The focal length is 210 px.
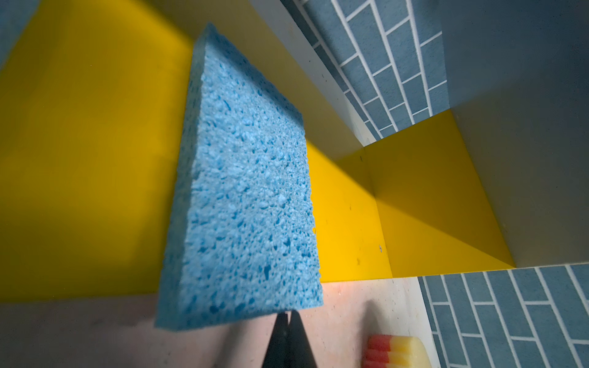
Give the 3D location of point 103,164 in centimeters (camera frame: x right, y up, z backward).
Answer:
(-5.8, 1.1, -6.5)

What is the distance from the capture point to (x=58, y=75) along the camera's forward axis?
63 millimetres

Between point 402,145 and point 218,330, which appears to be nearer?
point 218,330

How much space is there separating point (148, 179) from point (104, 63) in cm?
4.1

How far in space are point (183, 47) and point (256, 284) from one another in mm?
112

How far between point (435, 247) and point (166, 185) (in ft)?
0.992

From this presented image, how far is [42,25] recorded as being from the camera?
2.47 inches

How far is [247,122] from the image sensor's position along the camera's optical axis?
0.322ft

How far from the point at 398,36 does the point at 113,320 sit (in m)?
0.477

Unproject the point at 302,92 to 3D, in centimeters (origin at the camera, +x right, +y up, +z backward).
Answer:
(1.6, 10.3, -20.8)

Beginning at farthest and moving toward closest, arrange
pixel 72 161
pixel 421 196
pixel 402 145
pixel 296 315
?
pixel 402 145 → pixel 421 196 → pixel 296 315 → pixel 72 161

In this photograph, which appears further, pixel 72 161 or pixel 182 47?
pixel 182 47

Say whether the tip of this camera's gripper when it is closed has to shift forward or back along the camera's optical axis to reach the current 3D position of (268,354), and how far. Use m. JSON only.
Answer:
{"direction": "back", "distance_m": 0.026}

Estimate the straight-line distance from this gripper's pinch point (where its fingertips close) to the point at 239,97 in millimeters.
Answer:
99

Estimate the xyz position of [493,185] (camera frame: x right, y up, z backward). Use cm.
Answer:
(20.7, 1.5, -20.6)

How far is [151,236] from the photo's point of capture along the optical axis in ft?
0.228

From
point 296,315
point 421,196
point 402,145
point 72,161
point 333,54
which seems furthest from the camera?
point 333,54

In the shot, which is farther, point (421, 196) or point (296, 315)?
point (421, 196)

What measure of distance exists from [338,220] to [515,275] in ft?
1.787

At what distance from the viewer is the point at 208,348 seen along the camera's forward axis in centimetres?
8.5

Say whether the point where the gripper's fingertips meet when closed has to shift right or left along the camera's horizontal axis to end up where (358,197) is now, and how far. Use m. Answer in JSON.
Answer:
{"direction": "right", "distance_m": 0.092}

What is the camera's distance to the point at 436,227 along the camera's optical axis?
0.858 ft

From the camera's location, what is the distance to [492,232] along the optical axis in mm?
226

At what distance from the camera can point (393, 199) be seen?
30.0 centimetres

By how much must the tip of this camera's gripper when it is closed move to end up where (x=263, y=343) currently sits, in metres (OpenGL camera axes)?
(-0.011, -0.018, -0.013)

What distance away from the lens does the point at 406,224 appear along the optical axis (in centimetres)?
28.4

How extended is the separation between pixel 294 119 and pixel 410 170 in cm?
23.6
